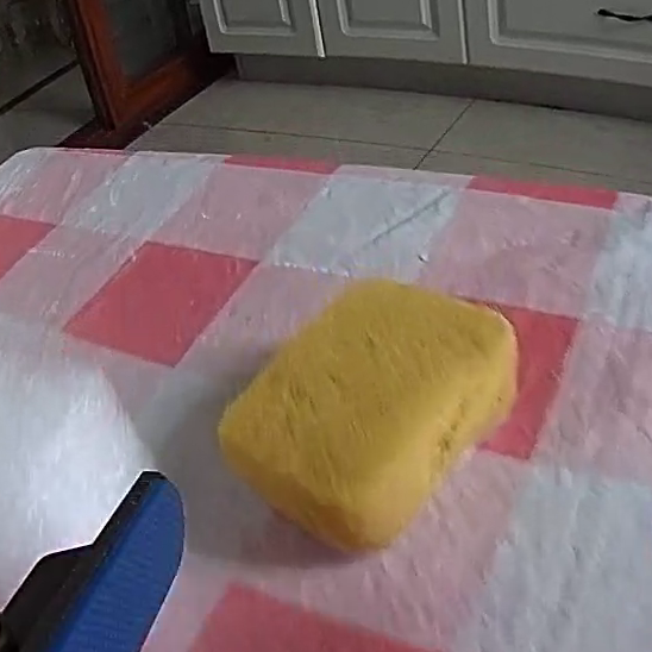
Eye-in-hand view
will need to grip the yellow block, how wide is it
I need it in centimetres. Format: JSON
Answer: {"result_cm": 6.8}
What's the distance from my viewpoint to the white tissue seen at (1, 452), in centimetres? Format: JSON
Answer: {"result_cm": 13.6}
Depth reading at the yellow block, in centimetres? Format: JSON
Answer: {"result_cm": 15.8}
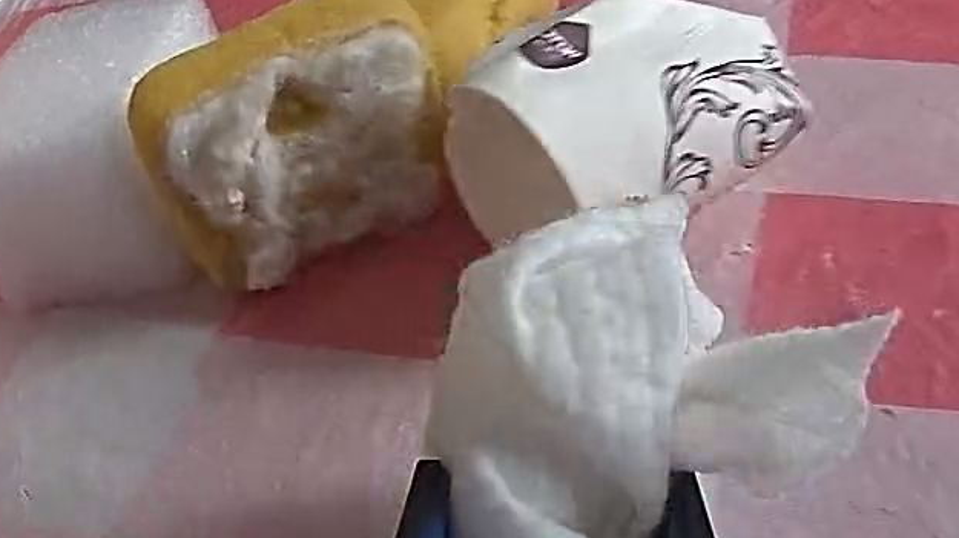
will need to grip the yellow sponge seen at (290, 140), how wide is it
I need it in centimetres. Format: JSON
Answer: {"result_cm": 6.2}
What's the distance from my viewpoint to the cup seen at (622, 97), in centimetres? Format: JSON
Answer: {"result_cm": 16.2}
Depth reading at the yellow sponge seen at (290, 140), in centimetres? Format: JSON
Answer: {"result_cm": 18.9}
